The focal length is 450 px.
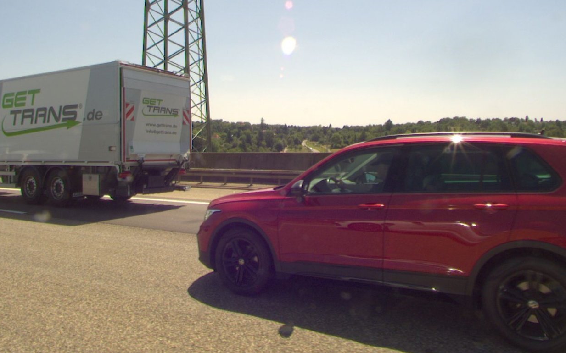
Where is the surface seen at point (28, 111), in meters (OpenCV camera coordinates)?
(-7.41, -1.83, 12.78)

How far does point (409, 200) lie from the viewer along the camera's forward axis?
154 inches

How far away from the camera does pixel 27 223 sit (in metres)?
9.64

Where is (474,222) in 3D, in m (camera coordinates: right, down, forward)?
(1.51, 0.34, 3.64)

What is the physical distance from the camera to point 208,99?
185 feet

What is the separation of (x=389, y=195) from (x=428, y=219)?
1.30ft

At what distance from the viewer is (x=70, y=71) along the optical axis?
11.7 meters

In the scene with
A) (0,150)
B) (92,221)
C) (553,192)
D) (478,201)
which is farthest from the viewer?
(0,150)

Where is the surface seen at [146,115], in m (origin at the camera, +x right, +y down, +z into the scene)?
(-3.57, -1.54, 11.59)

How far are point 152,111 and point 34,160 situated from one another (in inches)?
159

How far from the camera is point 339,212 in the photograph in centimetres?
421

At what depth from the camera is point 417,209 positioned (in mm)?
3828

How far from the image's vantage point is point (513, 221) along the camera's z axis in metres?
3.52

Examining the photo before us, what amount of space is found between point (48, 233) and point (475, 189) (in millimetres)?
7622

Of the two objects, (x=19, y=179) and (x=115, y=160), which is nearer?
(x=115, y=160)

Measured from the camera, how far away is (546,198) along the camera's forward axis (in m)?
3.49

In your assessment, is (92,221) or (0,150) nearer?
(92,221)

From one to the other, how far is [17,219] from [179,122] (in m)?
4.63

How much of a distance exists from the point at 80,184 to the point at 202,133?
1656 inches

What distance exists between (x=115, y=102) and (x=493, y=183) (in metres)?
9.06

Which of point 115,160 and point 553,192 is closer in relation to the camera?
point 553,192

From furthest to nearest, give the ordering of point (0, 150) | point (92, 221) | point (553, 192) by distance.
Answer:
1. point (0, 150)
2. point (92, 221)
3. point (553, 192)

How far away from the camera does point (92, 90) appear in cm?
1138
